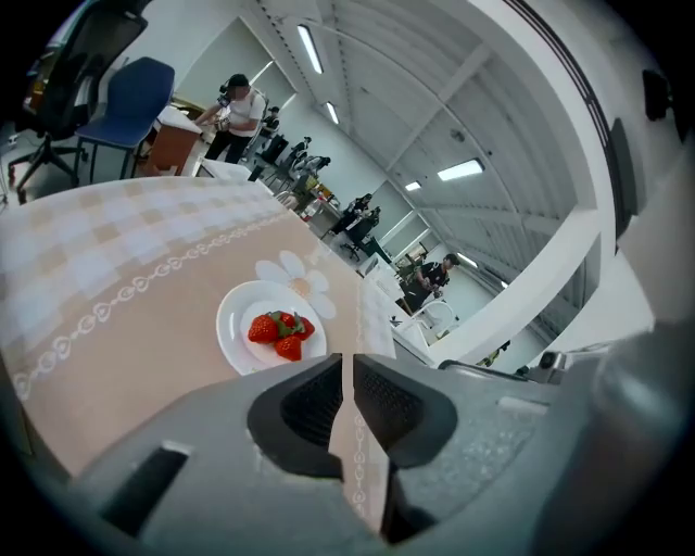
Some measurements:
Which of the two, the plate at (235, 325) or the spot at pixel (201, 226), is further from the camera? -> The spot at pixel (201, 226).
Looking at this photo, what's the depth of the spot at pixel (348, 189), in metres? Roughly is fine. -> Roughly 4.53 metres.
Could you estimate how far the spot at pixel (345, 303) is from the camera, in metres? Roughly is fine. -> Roughly 0.39 metres.
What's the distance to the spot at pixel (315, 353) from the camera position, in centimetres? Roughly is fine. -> Roughly 22 centimetres.
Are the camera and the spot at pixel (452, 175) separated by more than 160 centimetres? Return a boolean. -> True
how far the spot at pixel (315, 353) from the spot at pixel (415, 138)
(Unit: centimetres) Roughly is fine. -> Roughly 369 centimetres.
